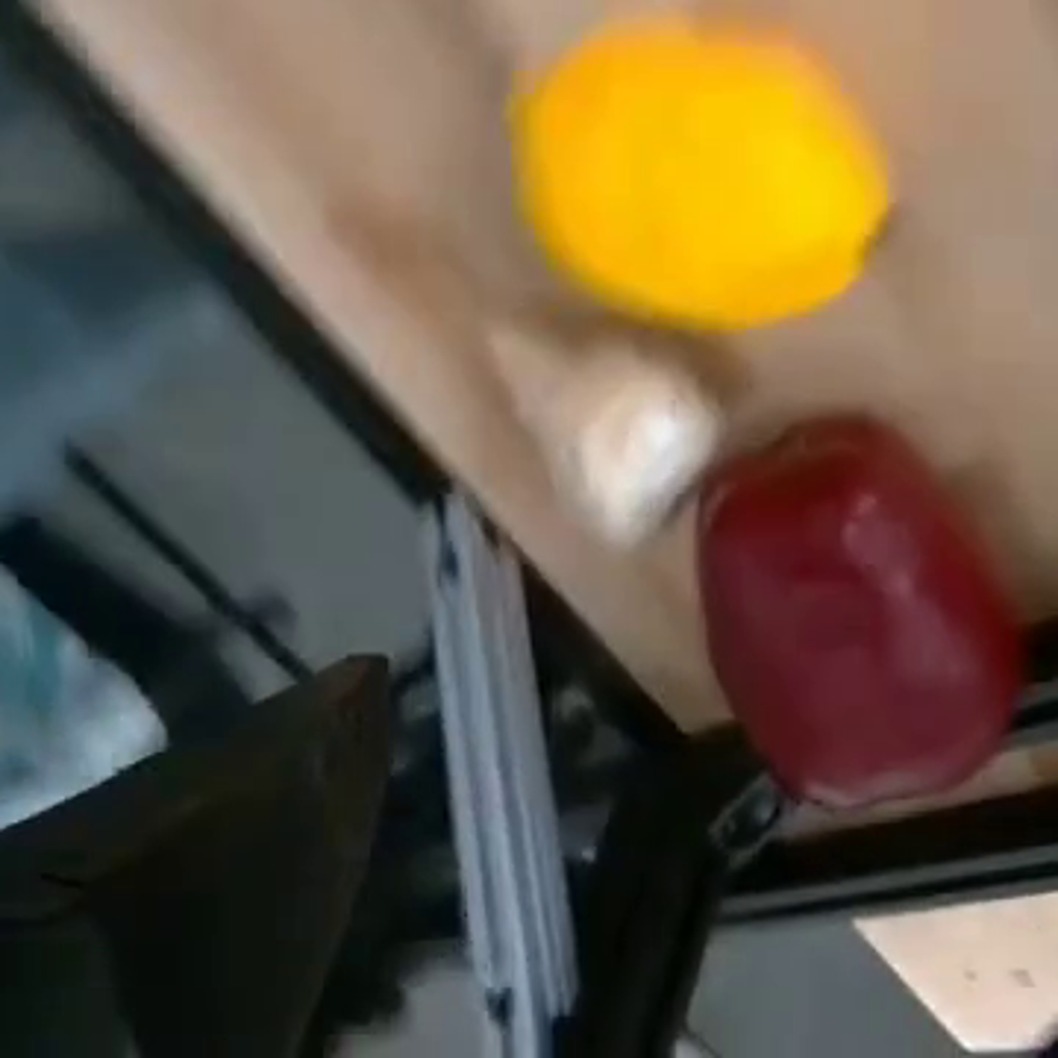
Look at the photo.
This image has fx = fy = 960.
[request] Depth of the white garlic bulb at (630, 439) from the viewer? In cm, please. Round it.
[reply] 21 centimeters, roughly.
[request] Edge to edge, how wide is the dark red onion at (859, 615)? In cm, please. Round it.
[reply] About 7 centimeters.
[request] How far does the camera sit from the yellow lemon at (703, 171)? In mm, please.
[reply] It's about 159 millimeters away.
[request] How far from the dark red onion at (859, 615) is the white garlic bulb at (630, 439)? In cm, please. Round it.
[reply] 6 centimeters
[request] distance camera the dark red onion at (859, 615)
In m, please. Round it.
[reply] It's 0.21 meters away.
